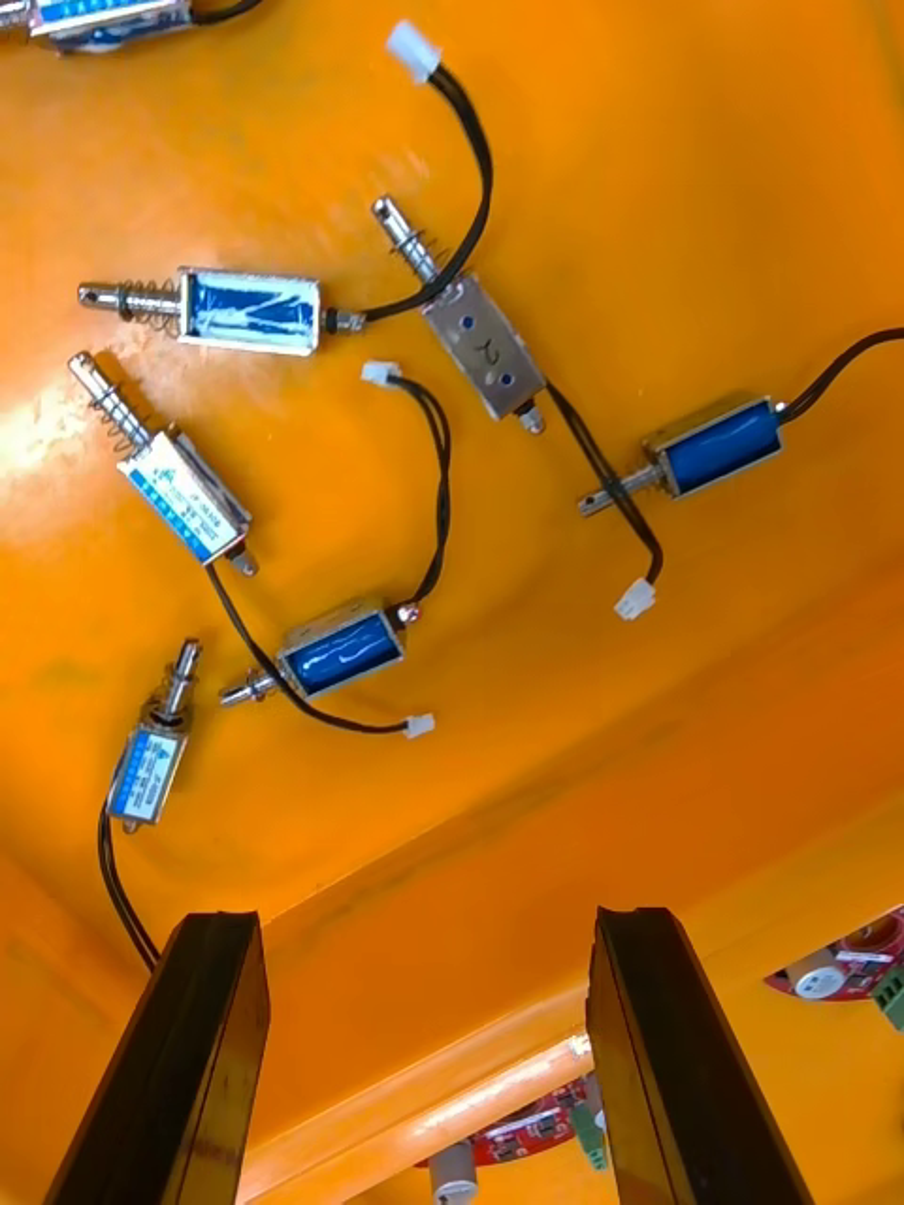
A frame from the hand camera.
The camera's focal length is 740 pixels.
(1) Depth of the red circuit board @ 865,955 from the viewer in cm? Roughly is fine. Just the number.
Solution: 25
